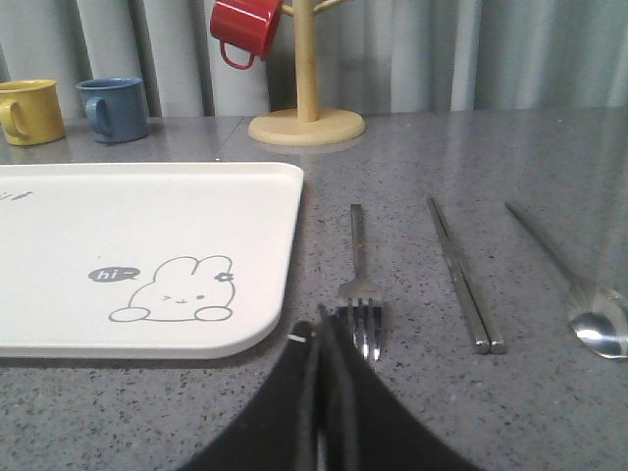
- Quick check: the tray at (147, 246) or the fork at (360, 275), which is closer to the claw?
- The fork
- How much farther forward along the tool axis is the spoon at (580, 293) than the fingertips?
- About 14.5 cm
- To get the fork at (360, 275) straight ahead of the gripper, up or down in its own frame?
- Down
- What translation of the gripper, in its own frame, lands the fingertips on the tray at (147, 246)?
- Left 11.8 cm, then down 6.2 cm, then forward 21.1 cm
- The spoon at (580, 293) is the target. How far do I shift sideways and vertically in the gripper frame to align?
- Right 14.7 cm, then down 6.1 cm
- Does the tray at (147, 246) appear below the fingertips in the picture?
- No
